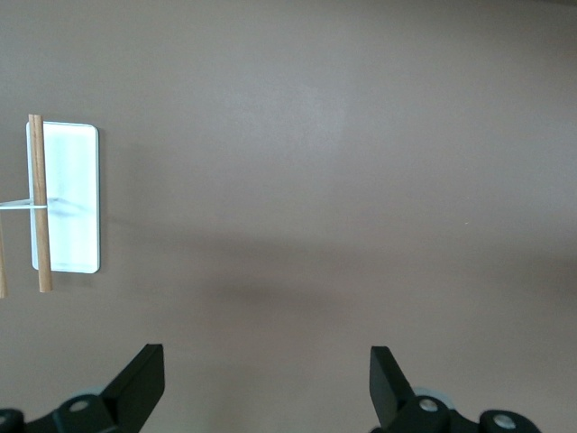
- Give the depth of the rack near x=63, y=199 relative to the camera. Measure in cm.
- 55.0 cm
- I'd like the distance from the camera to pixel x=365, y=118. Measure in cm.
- 54.0 cm
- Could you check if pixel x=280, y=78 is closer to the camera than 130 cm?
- Yes
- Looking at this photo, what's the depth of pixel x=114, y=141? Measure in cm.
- 54.3 cm
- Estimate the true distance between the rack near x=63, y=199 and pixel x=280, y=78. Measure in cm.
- 39.1 cm
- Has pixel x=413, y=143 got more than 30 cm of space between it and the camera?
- Yes
